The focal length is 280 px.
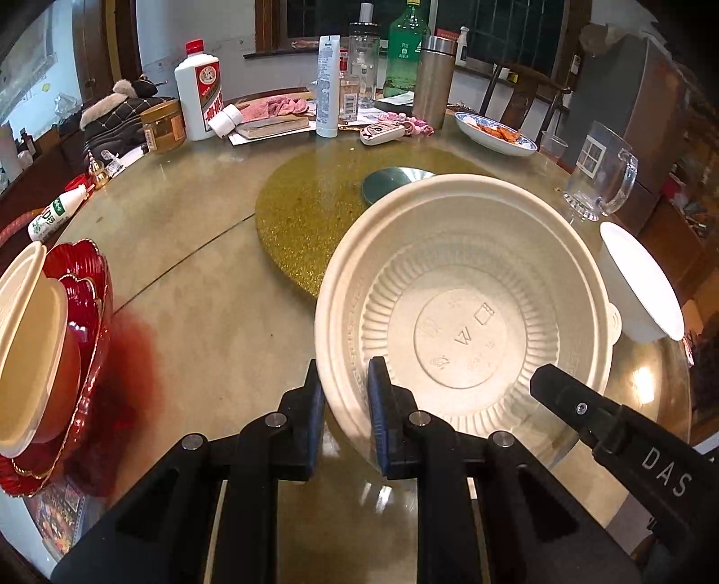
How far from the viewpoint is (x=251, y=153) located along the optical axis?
0.37 metres

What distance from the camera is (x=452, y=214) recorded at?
13.6cm

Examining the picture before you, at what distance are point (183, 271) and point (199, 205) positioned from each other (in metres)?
0.11

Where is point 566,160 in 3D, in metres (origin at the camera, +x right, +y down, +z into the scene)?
(0.554, -0.338, 0.471)

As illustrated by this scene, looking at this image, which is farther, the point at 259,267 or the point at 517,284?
the point at 259,267

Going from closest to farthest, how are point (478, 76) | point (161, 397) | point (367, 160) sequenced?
point (161, 397)
point (367, 160)
point (478, 76)

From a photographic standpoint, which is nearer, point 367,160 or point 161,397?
point 161,397

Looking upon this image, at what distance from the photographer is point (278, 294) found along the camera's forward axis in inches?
8.61

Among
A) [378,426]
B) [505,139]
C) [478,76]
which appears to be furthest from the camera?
[478,76]

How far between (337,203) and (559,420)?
251mm

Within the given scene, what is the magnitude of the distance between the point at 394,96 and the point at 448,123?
19.3 centimetres

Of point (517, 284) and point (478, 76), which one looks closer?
point (517, 284)

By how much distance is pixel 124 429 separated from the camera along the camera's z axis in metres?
0.14

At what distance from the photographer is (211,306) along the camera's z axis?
20.8 centimetres

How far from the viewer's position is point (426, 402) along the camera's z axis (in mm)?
133

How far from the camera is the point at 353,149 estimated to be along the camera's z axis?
0.34 meters

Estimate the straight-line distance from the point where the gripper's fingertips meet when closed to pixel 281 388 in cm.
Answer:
6.6

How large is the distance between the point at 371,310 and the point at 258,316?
0.10 m

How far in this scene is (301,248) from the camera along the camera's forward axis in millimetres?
221

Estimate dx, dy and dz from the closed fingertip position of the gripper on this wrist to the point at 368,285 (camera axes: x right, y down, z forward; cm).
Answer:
(1.1, -3.9, 0.6)

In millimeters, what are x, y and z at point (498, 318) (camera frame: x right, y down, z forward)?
(89, 14, 144)

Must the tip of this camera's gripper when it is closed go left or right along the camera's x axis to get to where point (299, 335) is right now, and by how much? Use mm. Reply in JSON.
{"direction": "left", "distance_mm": 34}

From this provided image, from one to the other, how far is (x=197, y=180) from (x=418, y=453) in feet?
1.32

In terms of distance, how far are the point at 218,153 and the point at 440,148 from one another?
360mm

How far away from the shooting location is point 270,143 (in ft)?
1.28

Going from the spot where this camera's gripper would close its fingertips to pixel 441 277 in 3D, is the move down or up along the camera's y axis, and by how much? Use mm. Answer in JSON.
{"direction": "up", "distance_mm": 45}

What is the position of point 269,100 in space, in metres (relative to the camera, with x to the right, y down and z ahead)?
(-0.134, -0.341, 0.388)
